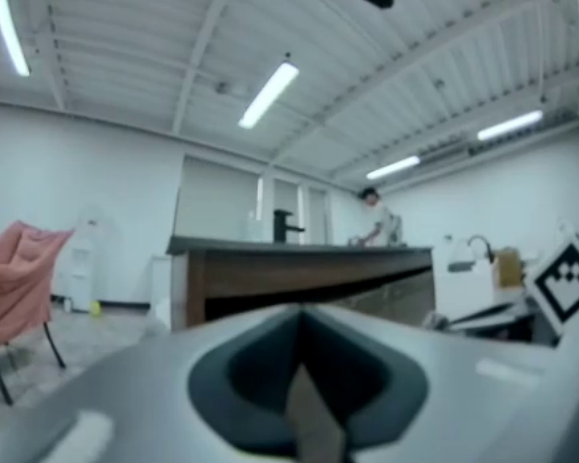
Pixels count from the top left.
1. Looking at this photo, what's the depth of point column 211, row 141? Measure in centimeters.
Somewhere near 312.1 cm.
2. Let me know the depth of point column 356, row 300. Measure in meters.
I'd say 0.354 m.
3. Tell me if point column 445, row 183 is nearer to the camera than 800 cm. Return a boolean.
true
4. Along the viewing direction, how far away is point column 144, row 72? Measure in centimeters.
I'd estimate 169.0 cm.
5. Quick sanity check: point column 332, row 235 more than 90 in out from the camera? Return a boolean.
true
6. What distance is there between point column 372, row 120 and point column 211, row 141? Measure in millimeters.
It comes to 2729 mm.
